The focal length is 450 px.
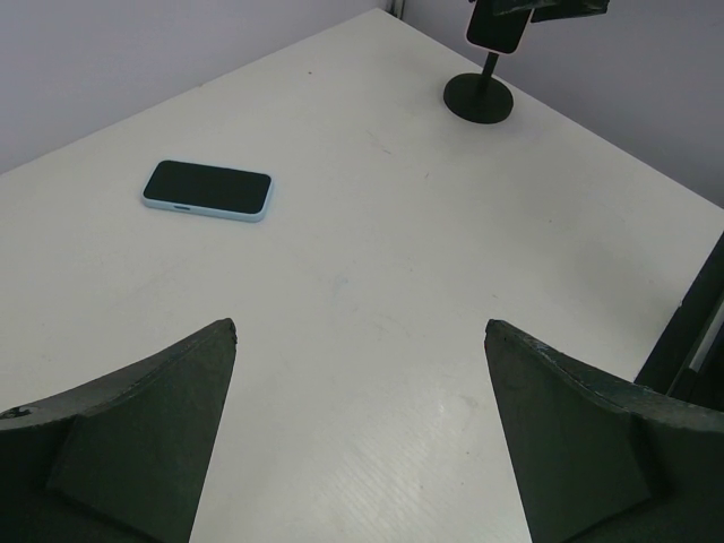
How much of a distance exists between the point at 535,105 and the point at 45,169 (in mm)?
715

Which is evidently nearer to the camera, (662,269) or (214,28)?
(662,269)

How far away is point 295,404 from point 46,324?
264 millimetres

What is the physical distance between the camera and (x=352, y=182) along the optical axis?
0.586 metres

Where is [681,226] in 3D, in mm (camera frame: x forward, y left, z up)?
(606, -438, 72)

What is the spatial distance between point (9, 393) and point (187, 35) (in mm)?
487

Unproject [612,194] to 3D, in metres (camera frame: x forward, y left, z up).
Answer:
(0.627, -0.353, 0.120)

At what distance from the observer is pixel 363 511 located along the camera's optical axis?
380 mm

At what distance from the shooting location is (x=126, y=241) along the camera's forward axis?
50.1cm

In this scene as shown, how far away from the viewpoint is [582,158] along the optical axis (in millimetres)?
662

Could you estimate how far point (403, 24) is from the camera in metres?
0.817

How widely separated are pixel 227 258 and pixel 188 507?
417 millimetres

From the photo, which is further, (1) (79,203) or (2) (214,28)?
(2) (214,28)

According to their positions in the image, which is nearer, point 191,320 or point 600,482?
point 600,482

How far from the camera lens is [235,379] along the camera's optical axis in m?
0.430

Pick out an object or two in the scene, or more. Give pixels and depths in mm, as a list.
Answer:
- counter (396, 283): 509 mm

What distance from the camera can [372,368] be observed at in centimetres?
45.2

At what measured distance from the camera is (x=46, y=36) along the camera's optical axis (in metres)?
0.484
